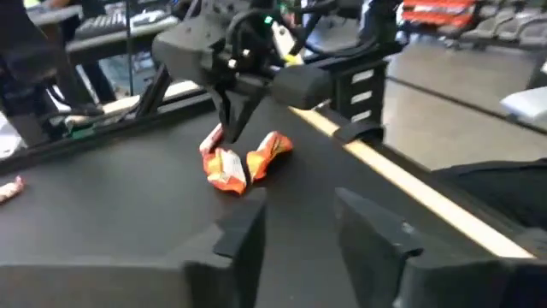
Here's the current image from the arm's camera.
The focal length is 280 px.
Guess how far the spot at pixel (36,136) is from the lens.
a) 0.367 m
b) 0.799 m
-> a
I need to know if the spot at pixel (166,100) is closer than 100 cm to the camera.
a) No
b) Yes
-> b
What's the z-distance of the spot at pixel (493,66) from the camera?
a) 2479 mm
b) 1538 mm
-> a
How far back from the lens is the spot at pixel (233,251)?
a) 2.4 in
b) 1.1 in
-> a
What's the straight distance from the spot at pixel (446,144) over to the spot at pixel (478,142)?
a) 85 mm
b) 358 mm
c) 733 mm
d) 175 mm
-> d
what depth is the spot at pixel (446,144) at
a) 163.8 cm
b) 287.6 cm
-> a
